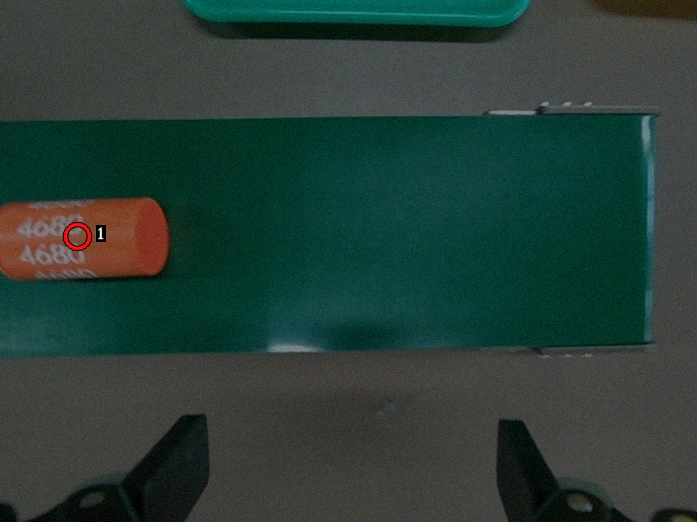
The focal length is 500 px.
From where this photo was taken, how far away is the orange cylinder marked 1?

~264 millimeters

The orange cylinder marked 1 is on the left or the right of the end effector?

left

